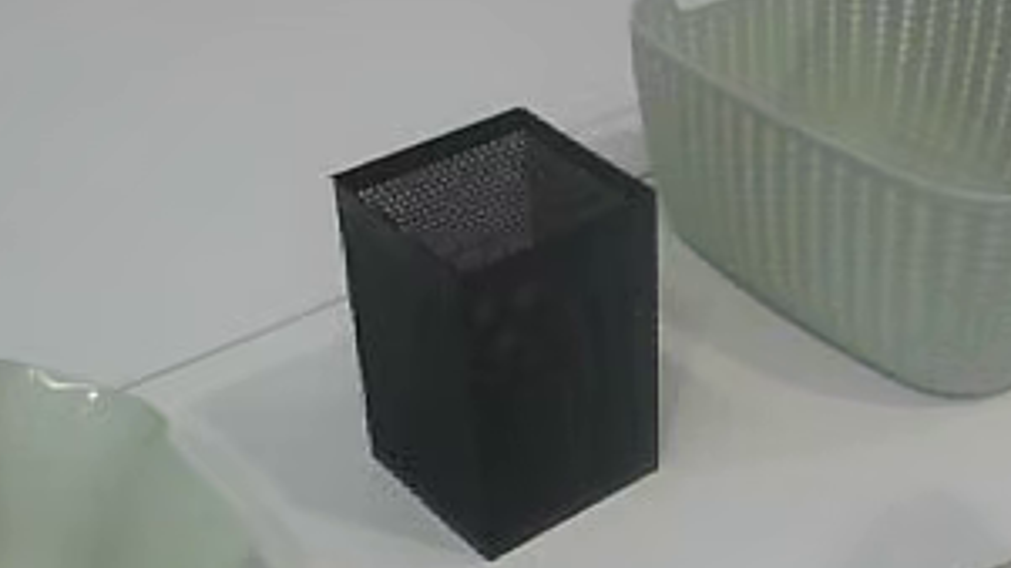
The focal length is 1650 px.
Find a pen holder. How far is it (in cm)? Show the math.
Position in the image: (508, 411)
Opposite edges: (485, 122), (540, 532)
Size in pixels = sqrt((540 - 485)**2 + (532 - 122)**2) = 414 px
Actual size ~ 13.2 cm
Depth = focal length * actual size / size in pixels = 1650 * 13.2 / 414 = 52.6 cm
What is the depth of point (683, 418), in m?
0.581
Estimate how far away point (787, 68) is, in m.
0.709
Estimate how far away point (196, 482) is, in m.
0.470
